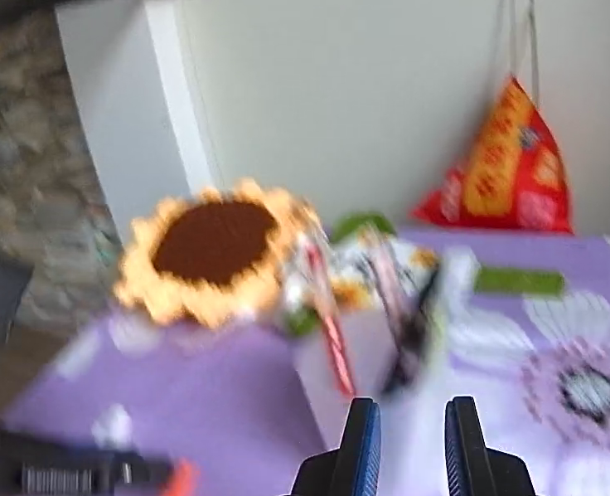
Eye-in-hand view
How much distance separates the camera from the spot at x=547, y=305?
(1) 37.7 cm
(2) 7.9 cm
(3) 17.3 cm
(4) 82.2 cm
(1) 37.7 cm
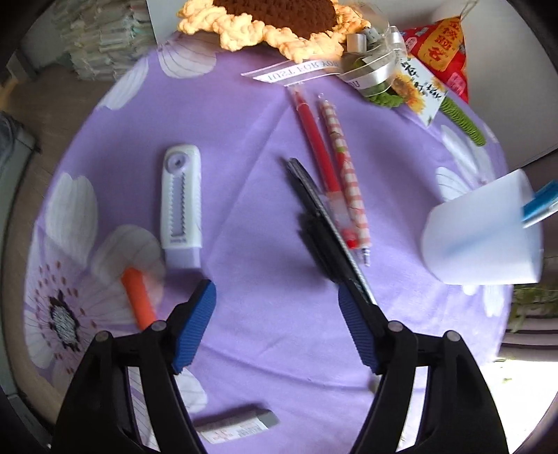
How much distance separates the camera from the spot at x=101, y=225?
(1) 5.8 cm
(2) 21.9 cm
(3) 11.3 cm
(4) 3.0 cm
(3) 11.3 cm
